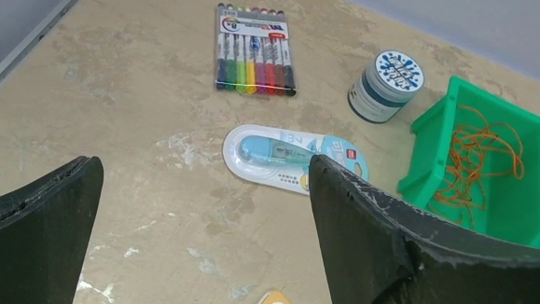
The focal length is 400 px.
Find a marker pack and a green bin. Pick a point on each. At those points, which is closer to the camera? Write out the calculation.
Marker pack: pixel (253, 44), depth ≈ 52.3 cm
Green bin: pixel (514, 219), depth ≈ 41.3 cm
Comparison: 41.3 < 52.3
Closer: green bin
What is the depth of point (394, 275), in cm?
7.5
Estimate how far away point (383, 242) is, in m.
0.081
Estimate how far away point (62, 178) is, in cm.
11.3
